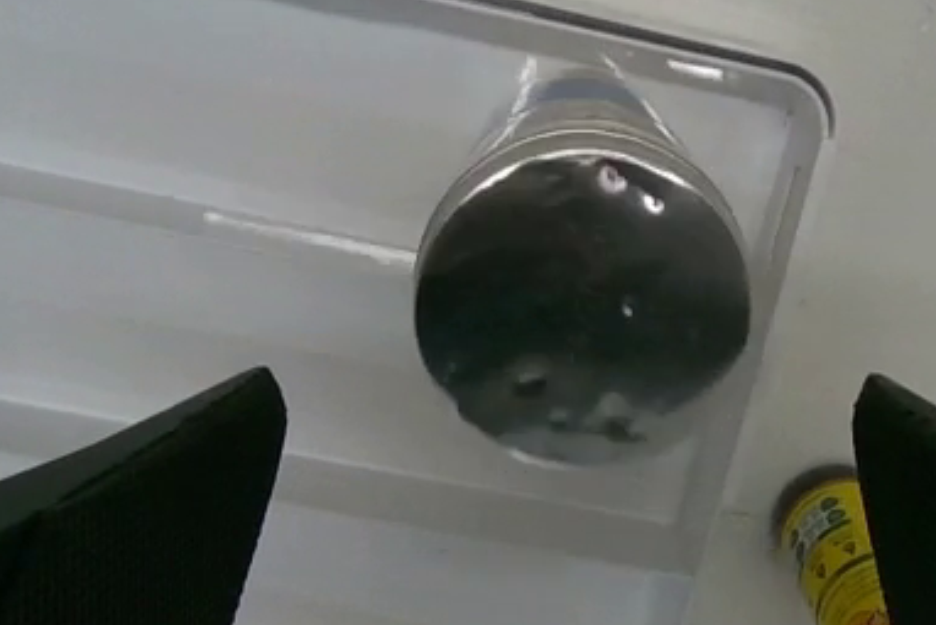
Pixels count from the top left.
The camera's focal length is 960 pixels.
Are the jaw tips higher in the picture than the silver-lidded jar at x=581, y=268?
no
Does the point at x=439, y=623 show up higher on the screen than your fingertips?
no
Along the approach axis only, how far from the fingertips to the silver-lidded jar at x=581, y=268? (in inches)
0.7 inches
